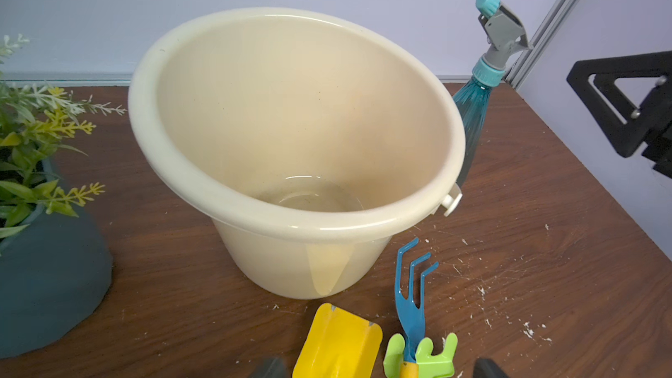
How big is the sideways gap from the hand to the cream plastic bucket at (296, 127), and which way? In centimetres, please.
8.7 left
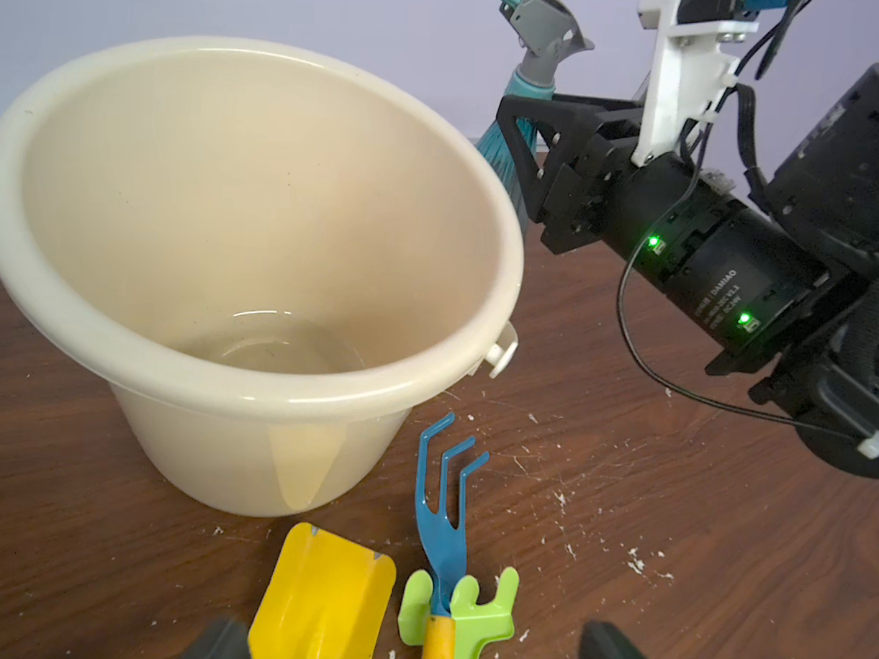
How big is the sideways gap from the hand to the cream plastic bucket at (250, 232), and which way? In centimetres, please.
10.4 left
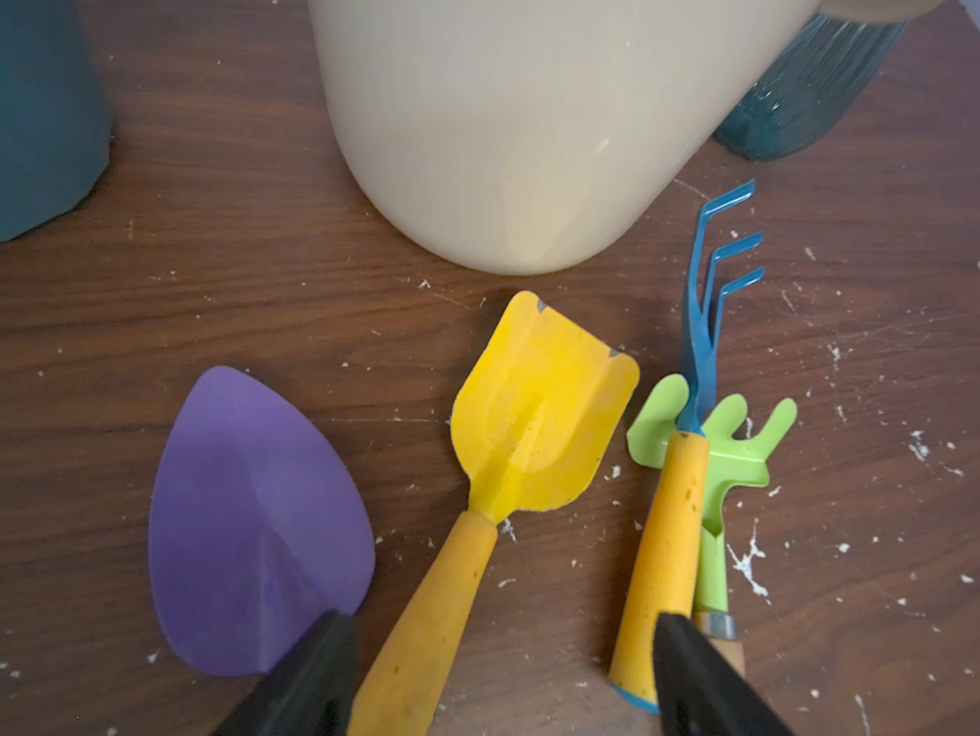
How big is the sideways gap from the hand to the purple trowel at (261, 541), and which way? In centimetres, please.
8.9 left
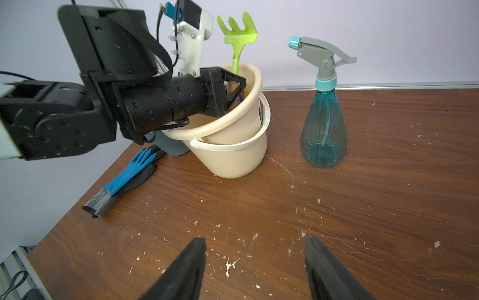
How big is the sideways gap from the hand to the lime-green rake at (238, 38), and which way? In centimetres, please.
1.9 left
